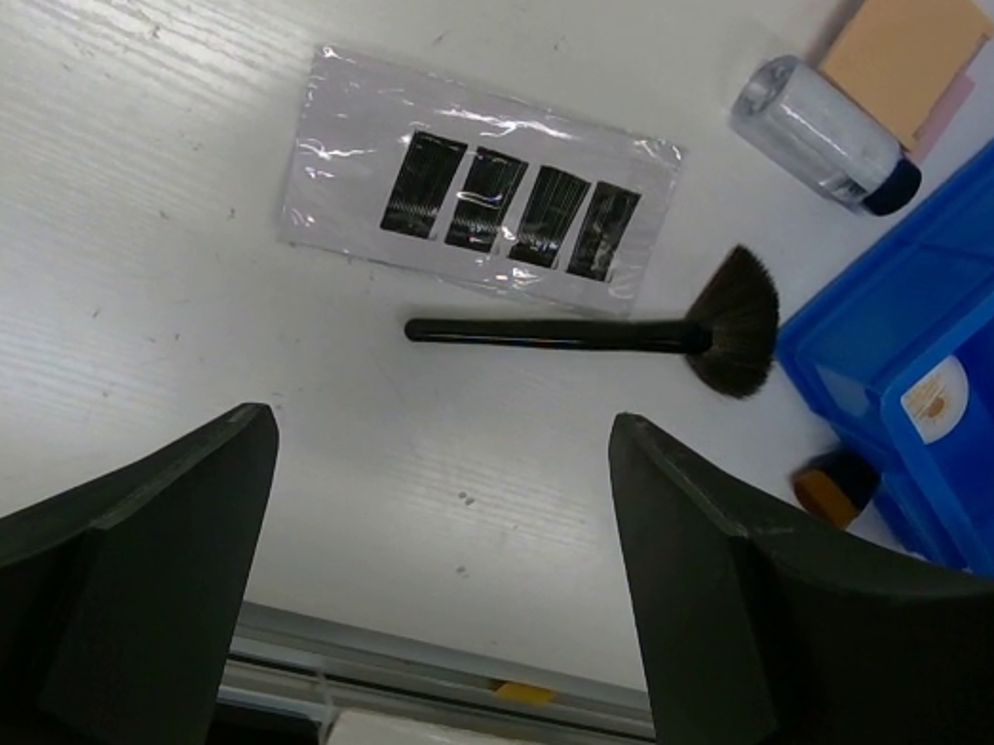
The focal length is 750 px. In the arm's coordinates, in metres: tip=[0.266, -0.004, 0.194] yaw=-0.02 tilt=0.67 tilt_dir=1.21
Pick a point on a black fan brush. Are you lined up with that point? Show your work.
Black fan brush: pixel (620, 337)
Spot straight below the gripper: (343, 274)
Error right in the picture ≈ 0.128 m
Error up in the picture ≈ -0.032 m
Picture right, in the arm's axes = (cos(yaw), sin(yaw)) = (cos(-0.02), sin(-0.02)) = (1.000, -0.020)
Picture up, in the arm's axes = (-sin(yaw), cos(yaw)) = (0.020, 1.000)
Move = error right × picture right + error up × picture up = 0.128 × (1.000, -0.020) + (-0.032) × (0.020, 1.000) = (0.127, -0.035) m
New position = tip + move = (0.266, -0.004) + (0.127, -0.035) = (0.393, -0.039) m
Distance to move = √(0.127² + (-0.035)²) = 0.132 m
Lined up (within 0.02 m)? 0.132 ≥ 0.02, so no
